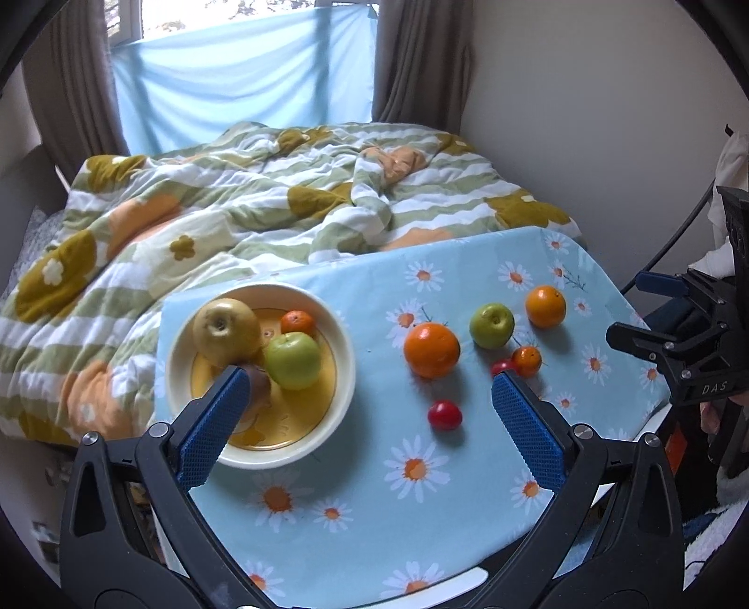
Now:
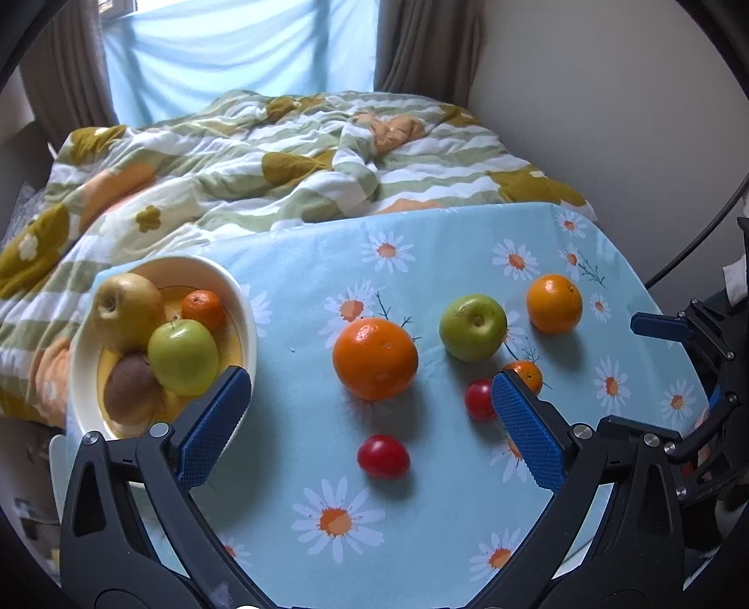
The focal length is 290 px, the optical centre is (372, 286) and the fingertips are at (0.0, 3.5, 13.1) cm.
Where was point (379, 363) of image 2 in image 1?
[439, 350]
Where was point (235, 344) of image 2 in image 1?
[326, 349]
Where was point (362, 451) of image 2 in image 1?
[430, 413]
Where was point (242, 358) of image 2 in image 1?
[335, 359]
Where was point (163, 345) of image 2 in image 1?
[284, 352]
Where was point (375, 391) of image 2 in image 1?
[435, 371]
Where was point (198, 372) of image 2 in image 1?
[311, 371]
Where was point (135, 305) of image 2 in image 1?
[245, 324]
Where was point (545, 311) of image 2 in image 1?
[539, 312]
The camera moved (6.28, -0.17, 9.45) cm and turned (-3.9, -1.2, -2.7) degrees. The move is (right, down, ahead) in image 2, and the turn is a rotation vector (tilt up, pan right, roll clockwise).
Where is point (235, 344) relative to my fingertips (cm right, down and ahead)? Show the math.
Same point in image 1: (326, 349)
Lens distortion: too large to triangulate
Depth ≈ 20.6 cm
Right of the camera ≈ -10.7 cm
Down from the camera ≈ 4.5 cm
Offset = (right, down, depth) − fingertips = (-10.7, 4.5, 20.6) − (0.0, 3.5, 13.1) = (-10.7, 1.0, 7.5) cm
Between the fingers? no
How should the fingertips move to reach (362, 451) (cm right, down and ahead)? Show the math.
Same point in image 1: (430, 413)
Lens distortion: too large to triangulate
Depth ≈ 16.3 cm
Right of the camera ≈ -0.7 cm
Down from the camera ≈ 10.5 cm
Offset = (right, down, depth) − fingertips = (-0.7, 10.5, 16.3) − (0.0, 3.5, 13.1) = (-0.7, 7.0, 3.2) cm
Between the fingers? no
